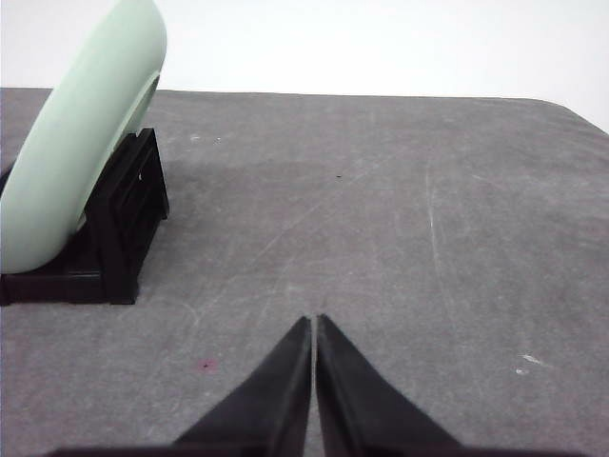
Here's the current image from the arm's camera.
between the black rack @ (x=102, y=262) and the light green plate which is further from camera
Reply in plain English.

It's the black rack.

